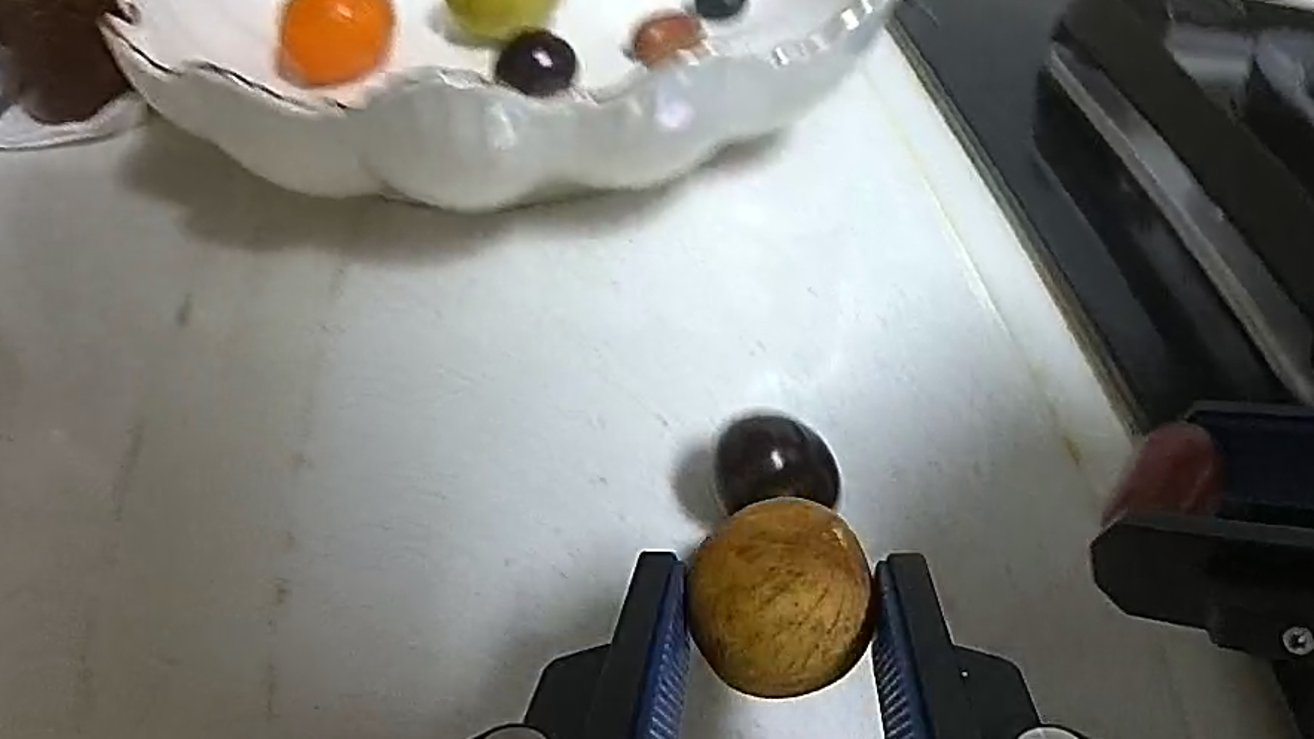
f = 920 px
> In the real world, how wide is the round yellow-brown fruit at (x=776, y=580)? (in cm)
about 2.3 cm
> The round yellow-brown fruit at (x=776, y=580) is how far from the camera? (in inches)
about 4.3 in
